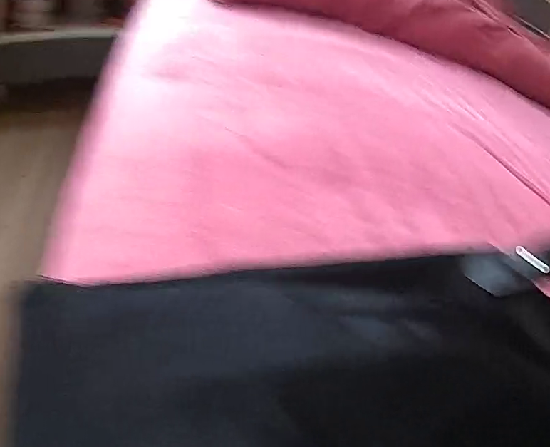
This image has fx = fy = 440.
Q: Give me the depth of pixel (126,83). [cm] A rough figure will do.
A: Approximately 45 cm
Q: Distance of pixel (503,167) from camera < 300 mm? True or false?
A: False
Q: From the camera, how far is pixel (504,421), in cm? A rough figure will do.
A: Approximately 19 cm
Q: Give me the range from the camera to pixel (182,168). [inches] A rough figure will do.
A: Approximately 13 in
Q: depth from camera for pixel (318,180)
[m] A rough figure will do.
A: Approximately 0.35 m
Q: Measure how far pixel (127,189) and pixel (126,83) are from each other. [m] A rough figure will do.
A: Approximately 0.21 m
